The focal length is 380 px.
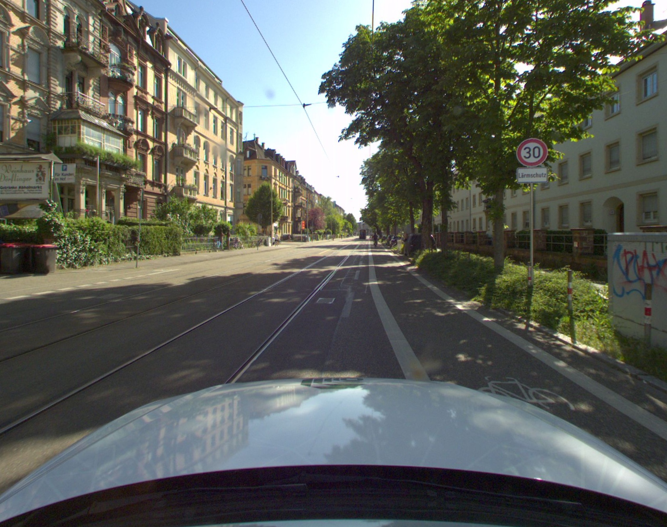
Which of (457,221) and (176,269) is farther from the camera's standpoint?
(457,221)

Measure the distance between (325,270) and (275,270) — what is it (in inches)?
78.2

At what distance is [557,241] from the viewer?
18.2 meters

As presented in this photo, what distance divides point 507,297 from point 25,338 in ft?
28.0

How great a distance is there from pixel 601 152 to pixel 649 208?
496 cm

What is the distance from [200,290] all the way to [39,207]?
33.3 feet

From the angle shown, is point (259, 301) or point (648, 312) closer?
point (648, 312)

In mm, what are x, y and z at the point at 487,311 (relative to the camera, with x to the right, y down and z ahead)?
(2942, 891, 7499)

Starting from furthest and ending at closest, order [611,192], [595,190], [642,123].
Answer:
[595,190] > [611,192] > [642,123]

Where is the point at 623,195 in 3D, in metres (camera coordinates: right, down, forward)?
(15.42, -3.59, 20.41)

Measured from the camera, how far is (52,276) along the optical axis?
1343 centimetres

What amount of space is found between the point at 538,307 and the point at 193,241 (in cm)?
2538

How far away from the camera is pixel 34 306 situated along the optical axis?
7.82m

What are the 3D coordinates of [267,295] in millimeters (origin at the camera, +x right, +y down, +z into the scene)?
(-1610, 753, 9272)

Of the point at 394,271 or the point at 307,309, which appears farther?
the point at 394,271

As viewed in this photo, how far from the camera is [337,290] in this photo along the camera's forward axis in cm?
1009

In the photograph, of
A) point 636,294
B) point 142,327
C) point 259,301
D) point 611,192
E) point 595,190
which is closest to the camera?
point 636,294

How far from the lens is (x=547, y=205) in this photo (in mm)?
29048

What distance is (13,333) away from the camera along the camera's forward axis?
19.5 feet

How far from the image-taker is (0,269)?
44.5ft

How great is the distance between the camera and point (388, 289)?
404 inches

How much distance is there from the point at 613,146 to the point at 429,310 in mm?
20839

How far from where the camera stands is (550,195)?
93.3ft
